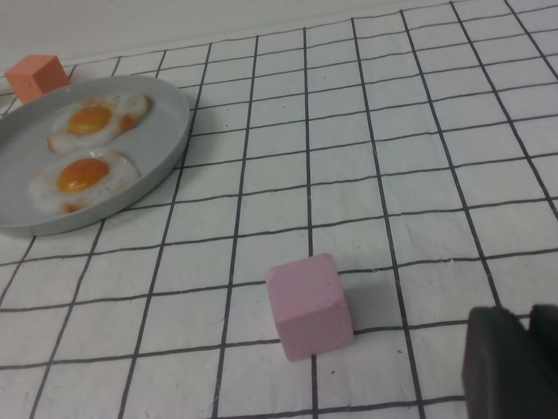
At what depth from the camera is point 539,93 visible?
0.385 meters

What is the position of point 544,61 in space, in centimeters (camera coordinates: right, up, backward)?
(21.1, 11.8, -41.3)

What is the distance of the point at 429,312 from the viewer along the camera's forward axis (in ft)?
0.882

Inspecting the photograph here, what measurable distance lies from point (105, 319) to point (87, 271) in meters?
0.045

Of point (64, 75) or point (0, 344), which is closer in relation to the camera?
point (0, 344)

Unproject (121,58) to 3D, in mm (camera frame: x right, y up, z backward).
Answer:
(-163, 157, -563)

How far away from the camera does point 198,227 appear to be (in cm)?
35.1

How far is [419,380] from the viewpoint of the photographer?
0.243 m

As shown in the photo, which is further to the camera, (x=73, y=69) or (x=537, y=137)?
(x=73, y=69)

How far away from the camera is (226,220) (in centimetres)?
35.1

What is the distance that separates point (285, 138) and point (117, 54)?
0.267m

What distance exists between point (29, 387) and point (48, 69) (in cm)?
32.4

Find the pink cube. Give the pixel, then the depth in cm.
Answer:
(308, 305), 24.2 cm

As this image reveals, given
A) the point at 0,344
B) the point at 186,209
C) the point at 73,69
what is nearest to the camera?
the point at 0,344

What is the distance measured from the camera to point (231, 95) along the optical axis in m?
0.469

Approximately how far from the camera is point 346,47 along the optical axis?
49.3 cm

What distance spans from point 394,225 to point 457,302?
0.216 feet

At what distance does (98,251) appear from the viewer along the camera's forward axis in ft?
1.158
